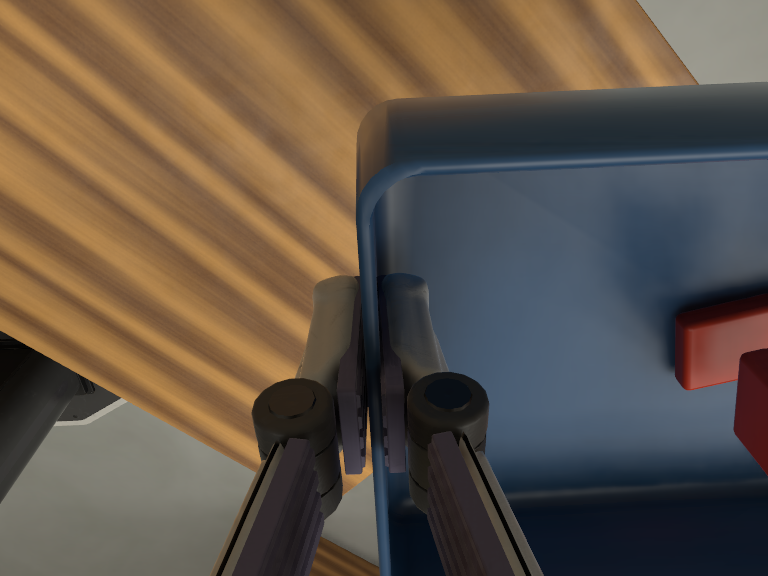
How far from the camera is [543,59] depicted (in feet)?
1.283

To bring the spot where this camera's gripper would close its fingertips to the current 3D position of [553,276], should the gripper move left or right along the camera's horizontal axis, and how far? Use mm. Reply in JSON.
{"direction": "right", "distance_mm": 51}

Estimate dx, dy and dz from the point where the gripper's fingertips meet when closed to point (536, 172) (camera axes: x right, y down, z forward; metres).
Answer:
(0.041, -0.043, 0.003)

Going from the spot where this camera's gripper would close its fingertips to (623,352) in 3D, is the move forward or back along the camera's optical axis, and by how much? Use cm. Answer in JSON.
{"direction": "forward", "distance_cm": 3.5}

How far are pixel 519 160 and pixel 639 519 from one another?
0.539ft

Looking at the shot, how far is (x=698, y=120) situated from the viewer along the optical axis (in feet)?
0.334

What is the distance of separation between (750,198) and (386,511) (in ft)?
0.407

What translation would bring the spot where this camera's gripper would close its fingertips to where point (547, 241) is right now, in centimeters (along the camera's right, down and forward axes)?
(4.7, -2.7, 1.4)

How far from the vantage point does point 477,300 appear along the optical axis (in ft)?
0.519

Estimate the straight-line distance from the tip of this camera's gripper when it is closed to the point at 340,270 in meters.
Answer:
0.343

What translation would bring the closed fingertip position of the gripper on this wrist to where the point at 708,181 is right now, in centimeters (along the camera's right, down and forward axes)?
(8.7, -4.2, 0.7)

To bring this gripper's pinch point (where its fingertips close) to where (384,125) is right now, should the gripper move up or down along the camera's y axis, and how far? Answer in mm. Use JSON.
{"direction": "up", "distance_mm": 47}

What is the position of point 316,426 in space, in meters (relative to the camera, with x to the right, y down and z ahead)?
(-0.012, 0.024, 0.096)

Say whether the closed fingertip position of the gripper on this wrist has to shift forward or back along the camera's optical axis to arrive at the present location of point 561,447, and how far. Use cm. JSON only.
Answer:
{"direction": "forward", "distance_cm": 5.5}

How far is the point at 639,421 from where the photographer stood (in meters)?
0.186

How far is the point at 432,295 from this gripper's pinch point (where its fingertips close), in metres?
0.029

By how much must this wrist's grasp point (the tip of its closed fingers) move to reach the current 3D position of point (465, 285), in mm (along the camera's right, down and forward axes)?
(26, -15, 20)

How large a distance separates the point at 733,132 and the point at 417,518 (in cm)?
16.0

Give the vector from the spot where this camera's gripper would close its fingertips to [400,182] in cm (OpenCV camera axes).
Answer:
(0.7, -4.1, 0.3)

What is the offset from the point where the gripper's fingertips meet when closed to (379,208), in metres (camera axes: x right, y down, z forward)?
(0.002, -0.034, 0.005)
